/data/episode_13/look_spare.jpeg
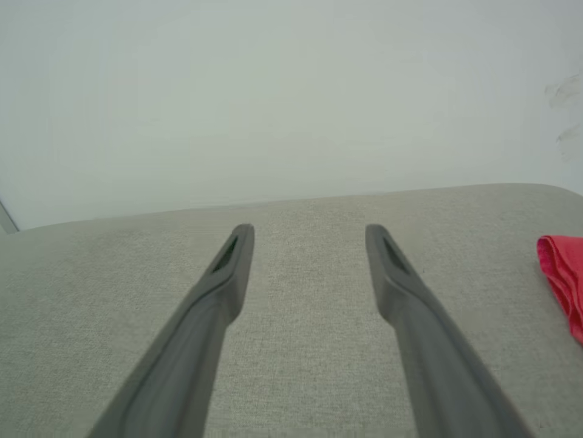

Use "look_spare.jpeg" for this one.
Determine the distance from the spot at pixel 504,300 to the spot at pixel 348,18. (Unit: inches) Approximately 20.4 inches.
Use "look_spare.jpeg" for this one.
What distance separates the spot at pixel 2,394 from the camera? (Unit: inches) Approximately 9.9 inches.
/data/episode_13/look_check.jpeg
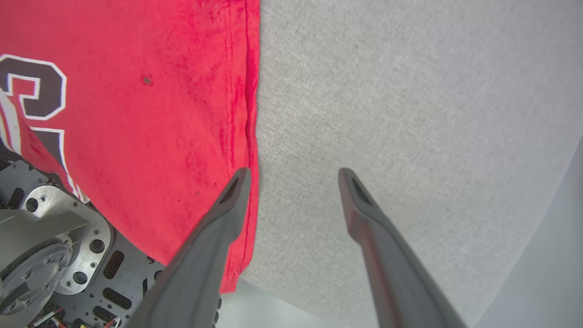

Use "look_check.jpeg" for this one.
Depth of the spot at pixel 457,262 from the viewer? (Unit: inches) Approximately 8.6 inches.
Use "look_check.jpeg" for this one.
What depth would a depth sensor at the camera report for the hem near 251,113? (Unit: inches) Approximately 7.3 inches.
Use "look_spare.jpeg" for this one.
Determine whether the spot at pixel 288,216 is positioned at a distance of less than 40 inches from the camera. Yep.
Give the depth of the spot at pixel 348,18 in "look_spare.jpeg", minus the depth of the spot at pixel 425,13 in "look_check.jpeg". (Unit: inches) 12.8 inches.
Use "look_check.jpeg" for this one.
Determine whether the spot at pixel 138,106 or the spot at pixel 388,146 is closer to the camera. The spot at pixel 138,106.
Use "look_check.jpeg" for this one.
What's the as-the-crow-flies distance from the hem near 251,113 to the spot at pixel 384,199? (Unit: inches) Approximately 5.6 inches.
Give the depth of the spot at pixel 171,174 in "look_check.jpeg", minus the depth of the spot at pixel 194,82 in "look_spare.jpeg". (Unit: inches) -17.3 inches.
